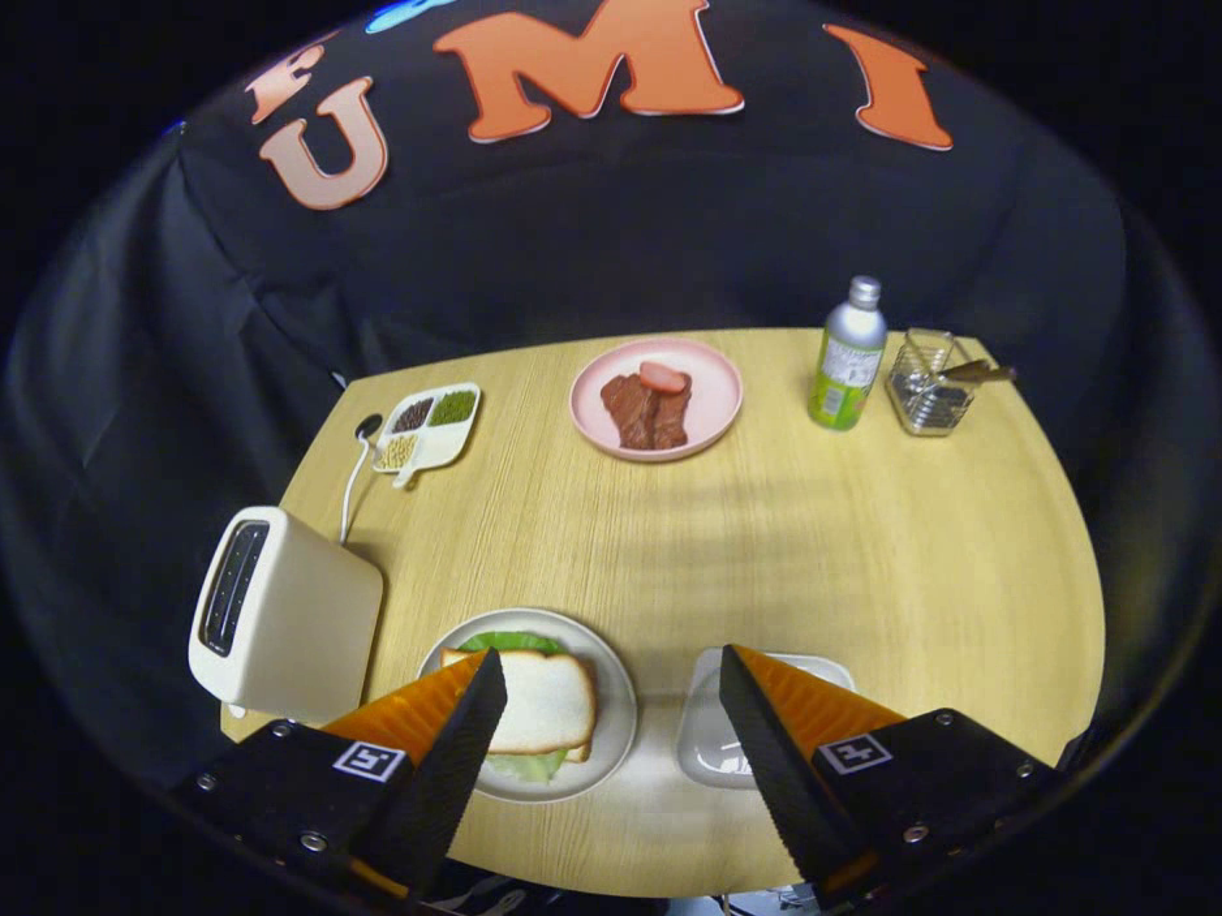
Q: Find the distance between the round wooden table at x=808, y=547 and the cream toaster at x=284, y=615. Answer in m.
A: About 0.467 meters.
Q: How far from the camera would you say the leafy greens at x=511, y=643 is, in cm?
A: It's roughly 33.9 centimeters from the lens.
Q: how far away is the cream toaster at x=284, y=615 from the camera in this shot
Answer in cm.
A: About 26.5 centimeters.
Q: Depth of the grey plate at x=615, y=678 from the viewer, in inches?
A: Roughly 12.2 inches.
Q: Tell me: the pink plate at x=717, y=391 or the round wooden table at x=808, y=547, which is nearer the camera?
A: Going with the round wooden table.
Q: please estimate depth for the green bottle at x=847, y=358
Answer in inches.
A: The green bottle at x=847, y=358 sits about 13.0 inches away.
